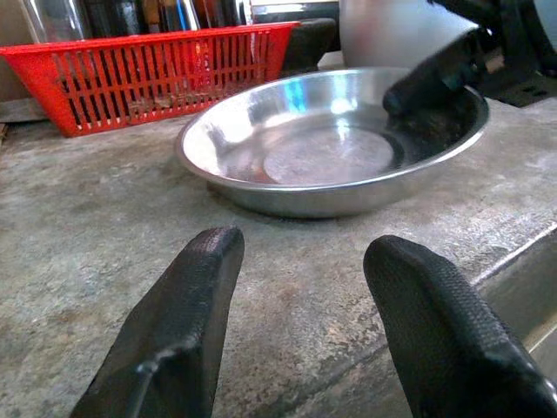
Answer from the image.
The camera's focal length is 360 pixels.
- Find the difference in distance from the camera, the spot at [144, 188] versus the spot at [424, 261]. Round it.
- 6in.
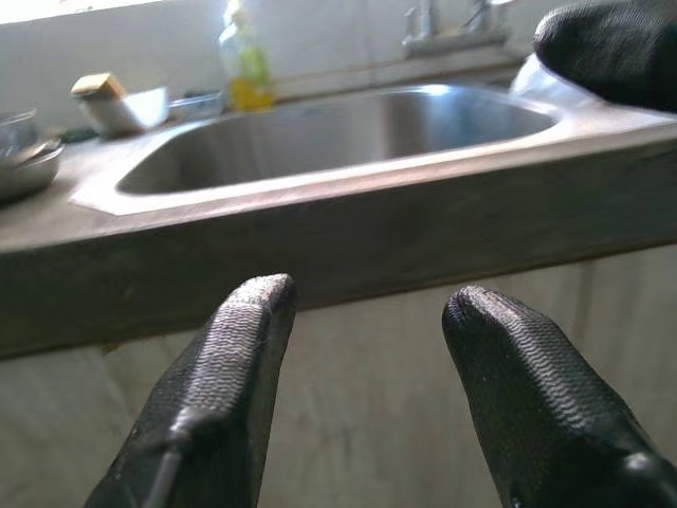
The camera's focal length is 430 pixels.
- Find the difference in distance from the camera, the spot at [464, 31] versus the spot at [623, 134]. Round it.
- 14in.
